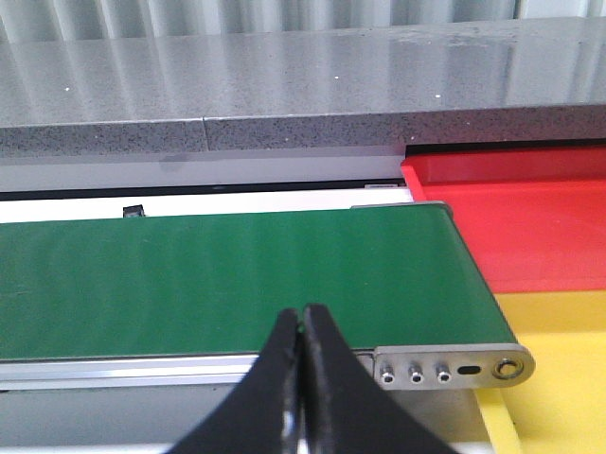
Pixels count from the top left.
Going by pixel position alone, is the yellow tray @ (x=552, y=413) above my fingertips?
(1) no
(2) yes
1
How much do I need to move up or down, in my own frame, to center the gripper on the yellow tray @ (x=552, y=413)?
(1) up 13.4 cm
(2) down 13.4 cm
2
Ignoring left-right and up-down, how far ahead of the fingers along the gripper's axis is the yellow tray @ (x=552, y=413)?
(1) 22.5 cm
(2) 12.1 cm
2
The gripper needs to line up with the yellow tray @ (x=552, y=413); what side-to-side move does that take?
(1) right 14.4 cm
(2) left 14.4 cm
1
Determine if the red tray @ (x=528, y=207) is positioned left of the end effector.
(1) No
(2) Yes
1
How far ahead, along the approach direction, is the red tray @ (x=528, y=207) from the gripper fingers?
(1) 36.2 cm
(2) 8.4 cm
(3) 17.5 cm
1
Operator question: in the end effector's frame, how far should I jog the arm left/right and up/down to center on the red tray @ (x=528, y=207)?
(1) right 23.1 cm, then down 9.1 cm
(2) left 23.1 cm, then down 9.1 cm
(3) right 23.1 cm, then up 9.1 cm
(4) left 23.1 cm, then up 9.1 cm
1
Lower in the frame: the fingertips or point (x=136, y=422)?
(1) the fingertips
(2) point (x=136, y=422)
2
